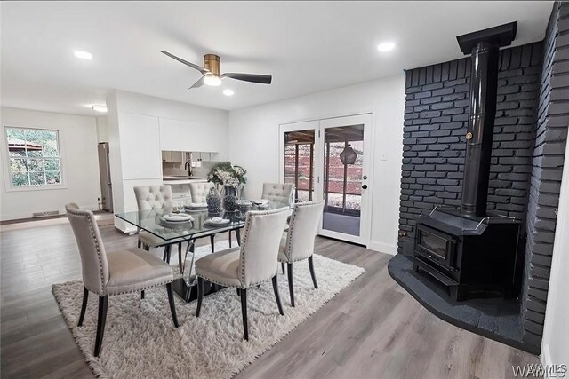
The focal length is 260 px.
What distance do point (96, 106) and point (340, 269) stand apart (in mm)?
5198

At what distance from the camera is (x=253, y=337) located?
1883 mm

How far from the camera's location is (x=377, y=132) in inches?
144

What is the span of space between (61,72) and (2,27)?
1211mm

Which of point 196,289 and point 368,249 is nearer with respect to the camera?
point 196,289

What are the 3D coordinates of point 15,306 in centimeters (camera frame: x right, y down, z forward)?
(-239, 104, 229)

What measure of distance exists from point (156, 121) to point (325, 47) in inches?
137

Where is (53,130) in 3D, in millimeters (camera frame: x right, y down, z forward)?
(-5446, -1385, 6102)

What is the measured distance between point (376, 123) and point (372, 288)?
2237mm

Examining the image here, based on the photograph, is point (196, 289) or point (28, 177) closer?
point (196, 289)

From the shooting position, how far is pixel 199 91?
4332 mm

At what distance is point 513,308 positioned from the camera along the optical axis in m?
2.19

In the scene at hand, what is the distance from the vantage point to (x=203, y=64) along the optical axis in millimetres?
3020

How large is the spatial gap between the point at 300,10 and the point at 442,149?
7.44ft

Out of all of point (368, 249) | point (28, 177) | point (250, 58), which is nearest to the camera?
point (250, 58)

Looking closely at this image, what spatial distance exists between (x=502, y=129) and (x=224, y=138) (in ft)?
16.1

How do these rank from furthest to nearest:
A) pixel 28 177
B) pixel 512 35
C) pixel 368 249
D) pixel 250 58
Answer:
1. pixel 28 177
2. pixel 368 249
3. pixel 250 58
4. pixel 512 35

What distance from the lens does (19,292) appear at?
2.55 m

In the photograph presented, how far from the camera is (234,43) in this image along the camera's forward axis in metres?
2.50

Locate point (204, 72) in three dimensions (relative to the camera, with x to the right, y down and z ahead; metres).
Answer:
(-0.81, -1.20, 2.64)

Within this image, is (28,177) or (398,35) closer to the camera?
(398,35)

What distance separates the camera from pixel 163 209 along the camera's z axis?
3.19 m

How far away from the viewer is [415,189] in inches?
130
